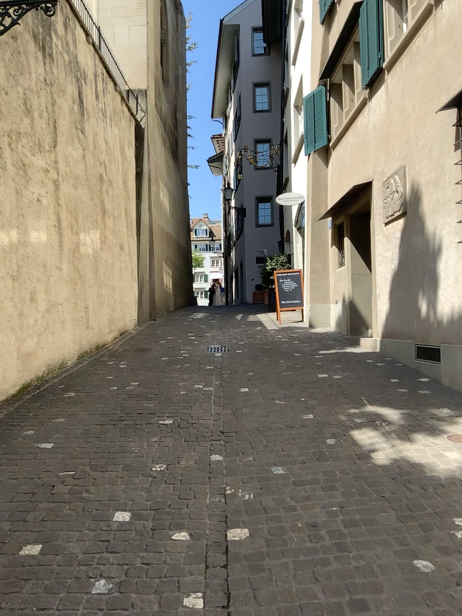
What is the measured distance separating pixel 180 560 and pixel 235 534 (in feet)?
1.14

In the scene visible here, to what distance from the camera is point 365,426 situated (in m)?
4.25

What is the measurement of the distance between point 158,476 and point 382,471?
1475 millimetres

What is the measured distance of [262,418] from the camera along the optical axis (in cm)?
453

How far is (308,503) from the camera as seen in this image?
9.83 feet

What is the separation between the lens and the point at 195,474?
11.3 ft

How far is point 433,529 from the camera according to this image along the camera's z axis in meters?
2.67

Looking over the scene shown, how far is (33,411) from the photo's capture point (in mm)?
4789

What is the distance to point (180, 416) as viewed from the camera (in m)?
4.63

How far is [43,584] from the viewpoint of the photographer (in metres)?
2.29

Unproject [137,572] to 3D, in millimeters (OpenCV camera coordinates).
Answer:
(-441, 1240, 2389)

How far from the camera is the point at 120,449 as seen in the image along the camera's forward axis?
3840 mm

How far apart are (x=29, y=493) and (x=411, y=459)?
2.53 m

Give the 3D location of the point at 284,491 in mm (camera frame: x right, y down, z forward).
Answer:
(320, 1136, 3158)

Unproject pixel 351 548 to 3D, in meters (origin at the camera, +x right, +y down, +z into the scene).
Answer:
(0.59, 1.19, 2.52)
